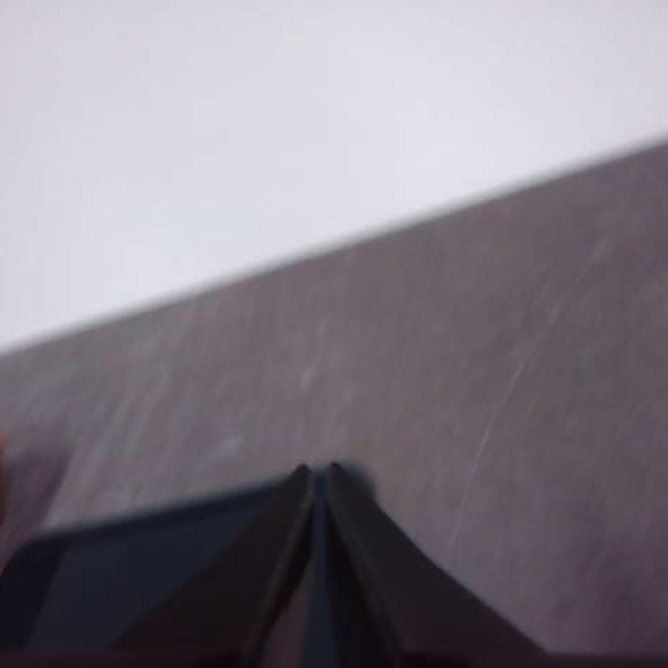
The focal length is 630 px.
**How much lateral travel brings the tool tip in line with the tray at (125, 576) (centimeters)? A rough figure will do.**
It comes to 12 cm to the left.

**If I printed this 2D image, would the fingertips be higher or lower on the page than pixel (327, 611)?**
In the 2D image, the fingertips appear higher than pixel (327, 611).

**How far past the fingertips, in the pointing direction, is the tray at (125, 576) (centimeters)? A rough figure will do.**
Around 21 cm to go.

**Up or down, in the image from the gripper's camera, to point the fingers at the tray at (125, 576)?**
Down, in the image.

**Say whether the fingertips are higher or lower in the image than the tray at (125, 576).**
The fingertips are higher in the image.

